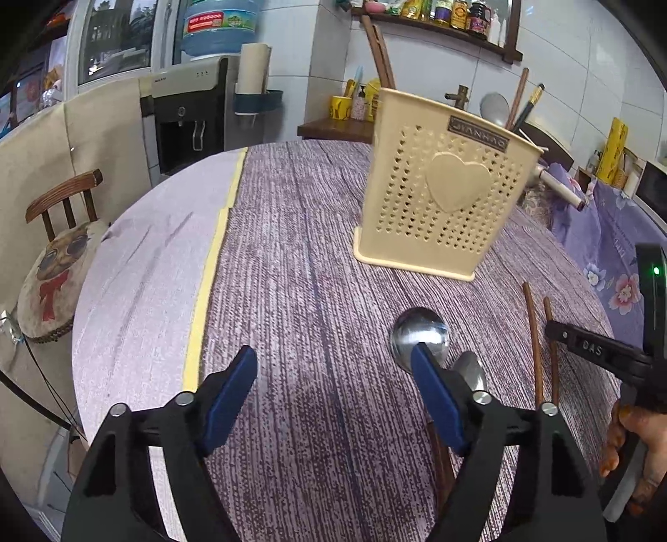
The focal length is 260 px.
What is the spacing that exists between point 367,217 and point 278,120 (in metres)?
0.816

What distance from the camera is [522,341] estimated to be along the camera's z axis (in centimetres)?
18.7

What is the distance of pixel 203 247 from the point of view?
220 mm

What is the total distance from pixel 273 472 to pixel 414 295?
0.170 m

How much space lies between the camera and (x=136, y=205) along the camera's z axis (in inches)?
10.43

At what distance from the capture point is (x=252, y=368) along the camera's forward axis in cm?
10.5

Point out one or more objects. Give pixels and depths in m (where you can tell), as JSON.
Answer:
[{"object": "cream perforated utensil holder", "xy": [448, 187], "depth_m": 0.174}, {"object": "water dispenser", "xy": [192, 109]}, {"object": "steel spoon", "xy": [419, 338]}, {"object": "wooden chair", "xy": [58, 249]}]

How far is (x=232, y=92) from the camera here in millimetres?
550

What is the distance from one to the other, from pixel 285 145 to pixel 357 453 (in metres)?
0.557

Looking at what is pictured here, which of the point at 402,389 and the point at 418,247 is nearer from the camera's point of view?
the point at 402,389

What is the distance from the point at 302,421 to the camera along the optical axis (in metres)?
0.128

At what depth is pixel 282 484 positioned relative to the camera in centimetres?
9.9

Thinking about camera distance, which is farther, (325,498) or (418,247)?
(418,247)

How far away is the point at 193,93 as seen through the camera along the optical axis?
1.669 ft

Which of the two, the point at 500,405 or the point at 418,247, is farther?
the point at 418,247

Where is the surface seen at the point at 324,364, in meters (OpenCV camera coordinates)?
(-0.006, 0.054, 0.157)

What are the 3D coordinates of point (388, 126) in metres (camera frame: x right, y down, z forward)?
(0.037, -0.105, 0.150)

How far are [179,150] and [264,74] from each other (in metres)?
0.394
